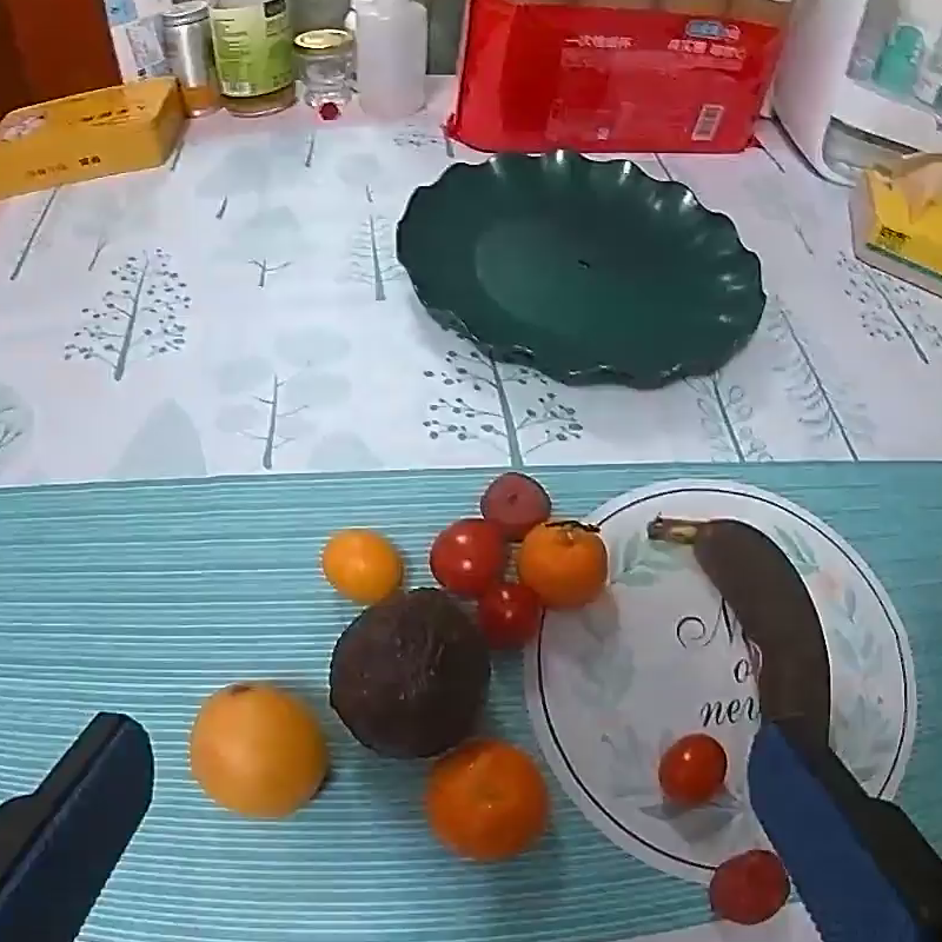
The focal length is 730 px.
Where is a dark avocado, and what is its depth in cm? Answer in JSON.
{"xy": [410, 675], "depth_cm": 24.9}
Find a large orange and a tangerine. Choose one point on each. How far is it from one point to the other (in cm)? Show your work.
Large orange: at (258, 750), depth ≈ 23.9 cm
Tangerine: at (490, 796), depth ≈ 24.2 cm
Offset across the image ≈ 8.3 cm
Depth offset = 24.2 - 23.9 = 0.3 cm
Total distance = √(offset across the image² + depth offset²) = √(8.3² + 0.3²) = 8.3 cm
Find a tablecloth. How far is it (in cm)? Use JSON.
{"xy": [34, 579], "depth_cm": 32.0}
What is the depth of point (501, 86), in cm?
47.9
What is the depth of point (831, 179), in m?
0.557
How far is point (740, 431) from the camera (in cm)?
38.4
